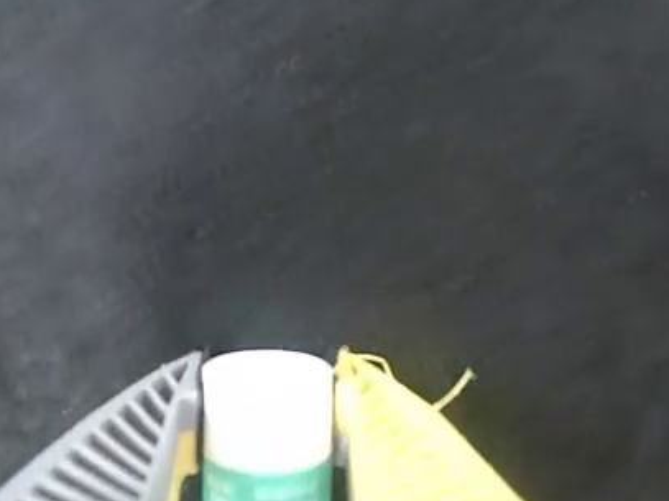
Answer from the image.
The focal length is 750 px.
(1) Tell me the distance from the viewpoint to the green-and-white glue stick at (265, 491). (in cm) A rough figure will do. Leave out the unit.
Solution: 11
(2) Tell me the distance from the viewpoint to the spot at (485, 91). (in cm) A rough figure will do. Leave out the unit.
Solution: 14
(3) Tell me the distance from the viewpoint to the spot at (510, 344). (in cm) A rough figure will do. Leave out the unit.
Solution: 15
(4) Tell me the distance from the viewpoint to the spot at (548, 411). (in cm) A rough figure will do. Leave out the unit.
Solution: 15
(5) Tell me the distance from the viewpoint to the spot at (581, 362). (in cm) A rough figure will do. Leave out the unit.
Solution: 15
